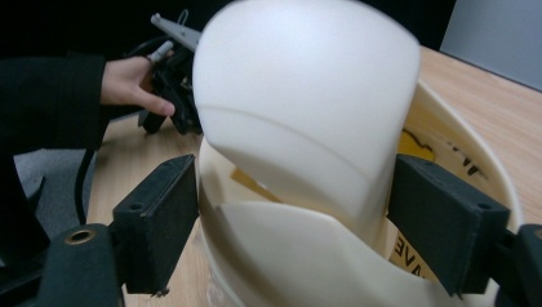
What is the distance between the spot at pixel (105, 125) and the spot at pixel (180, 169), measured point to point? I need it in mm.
approx. 337 mm
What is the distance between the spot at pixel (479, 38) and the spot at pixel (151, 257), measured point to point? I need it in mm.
approx. 1770 mm
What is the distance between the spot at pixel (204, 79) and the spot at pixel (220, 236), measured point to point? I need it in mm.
approx. 50 mm
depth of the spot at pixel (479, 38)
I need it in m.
approx. 1.363 m
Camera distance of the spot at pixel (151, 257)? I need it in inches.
approx. 2.5 in
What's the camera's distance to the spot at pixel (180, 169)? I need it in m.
approx. 0.083 m
